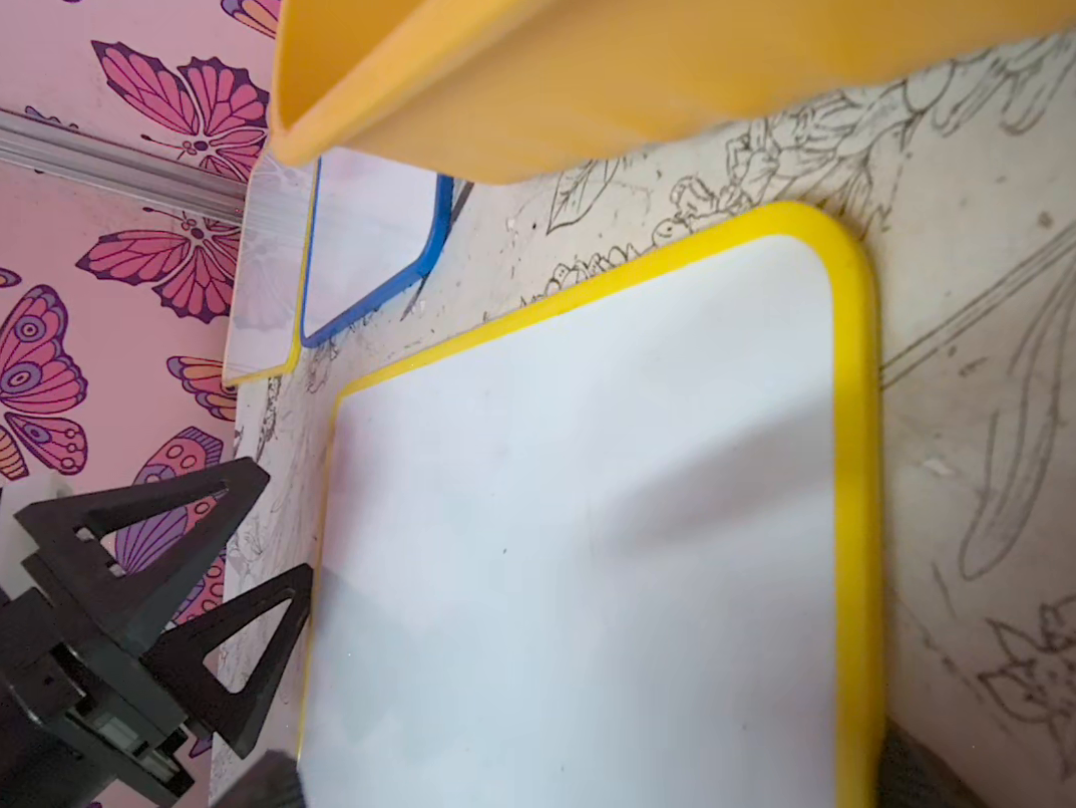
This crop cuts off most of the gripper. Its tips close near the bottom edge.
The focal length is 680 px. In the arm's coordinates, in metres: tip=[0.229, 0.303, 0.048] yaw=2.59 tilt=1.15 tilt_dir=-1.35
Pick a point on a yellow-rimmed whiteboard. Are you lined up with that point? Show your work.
Yellow-rimmed whiteboard: at (594, 709)
Spot straight below the gripper: (776, 760)
Error right in the image ~ -0.048 m
Error up in the image ~ 0.002 m
Image right, in the arm's axes = (cos(yaw), sin(yaw)) = (cos(2.59), sin(2.59)) = (-0.852, 0.524)
Image up, in the arm's axes = (-sin(yaw), cos(yaw)) = (-0.524, -0.852)
Move = error right * image right + error up * image up = -0.048 * (-0.852, 0.524) + 0.002 * (-0.524, -0.852) = (0.040, -0.027) m
Goal = tip + move = (0.229, 0.303) + (0.040, -0.027) = (0.269, 0.276) m
Length of the move = sqrt(0.040**2 + (-0.027)**2) = 0.048 m
Lined up (within 0.02 m)? 0.048 >= 0.02, so no
